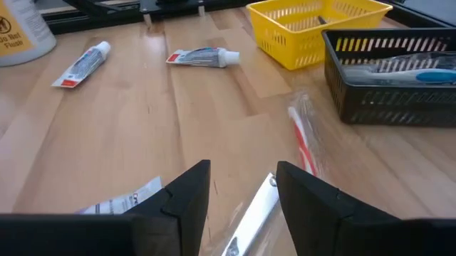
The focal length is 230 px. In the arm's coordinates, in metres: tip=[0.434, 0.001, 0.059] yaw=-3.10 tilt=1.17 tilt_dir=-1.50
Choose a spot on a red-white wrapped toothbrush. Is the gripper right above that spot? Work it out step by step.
Red-white wrapped toothbrush: pixel (303, 142)
Where the gripper would land: (248, 227)
Gap right in the picture ≈ 0.055 m
Gap up in the picture ≈ 0.080 m
Picture right, in the arm's axes = (cos(yaw), sin(yaw)) = (cos(-3.10), sin(-3.10)) = (-0.999, -0.042)
Picture up, in the arm's axes = (-sin(yaw), cos(yaw)) = (0.042, -0.999)
Move = gap right · picture right + gap up · picture up = 0.055 · (-0.999, -0.042) + 0.080 · (0.042, -0.999) = (-0.052, -0.082) m
New position = tip + move = (0.434, 0.001) + (-0.052, -0.082) = (0.382, -0.081) m
Length of the move = √((-0.052)² + (-0.082)²) = 0.097 m
Lined up (within 0.02 m)? 0.097 ≥ 0.02, so no
